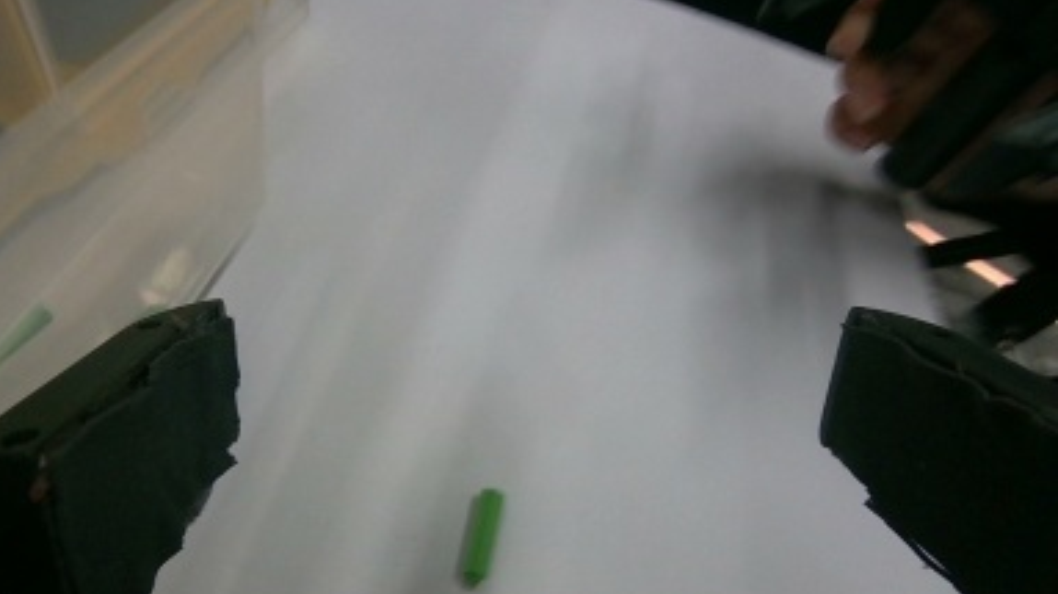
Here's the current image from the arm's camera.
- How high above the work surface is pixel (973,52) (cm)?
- 8.4 centimeters
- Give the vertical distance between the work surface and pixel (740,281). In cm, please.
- 0.0 centimeters
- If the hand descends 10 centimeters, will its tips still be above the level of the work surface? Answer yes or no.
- No
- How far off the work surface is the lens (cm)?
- 17.0 centimeters
